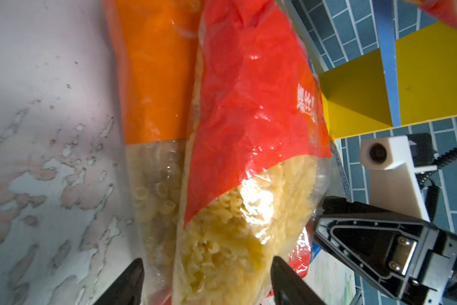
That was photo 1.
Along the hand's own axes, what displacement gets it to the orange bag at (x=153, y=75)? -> 0.028 metres to the left / 0.086 metres up / 0.045 metres forward.
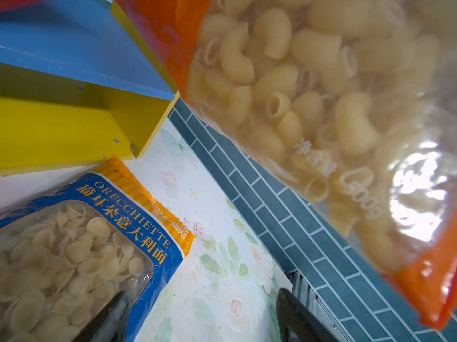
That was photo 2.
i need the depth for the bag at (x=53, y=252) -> 0.175 metres.
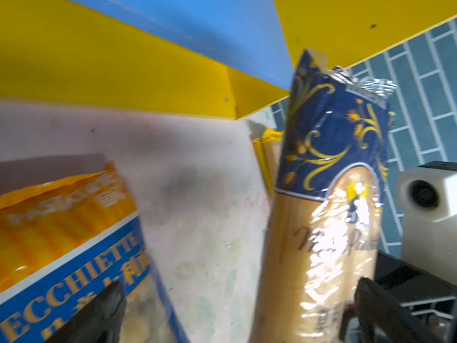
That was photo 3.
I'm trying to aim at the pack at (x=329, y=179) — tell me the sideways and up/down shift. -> 0.043 metres to the right / 0.029 metres up.
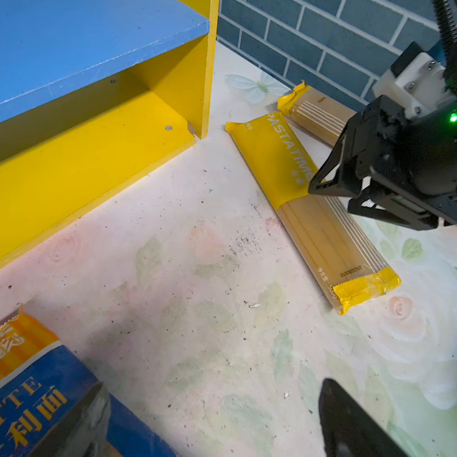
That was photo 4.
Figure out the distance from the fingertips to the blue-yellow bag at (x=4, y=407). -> 0.168 metres.
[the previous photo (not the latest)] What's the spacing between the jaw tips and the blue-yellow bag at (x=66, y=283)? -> 0.124 metres.
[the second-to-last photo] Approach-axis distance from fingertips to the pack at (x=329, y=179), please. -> 0.029 metres.
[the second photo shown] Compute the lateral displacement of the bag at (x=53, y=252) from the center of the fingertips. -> 0.133 metres to the left.
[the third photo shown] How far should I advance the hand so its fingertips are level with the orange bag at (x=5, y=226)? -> 0.050 metres.
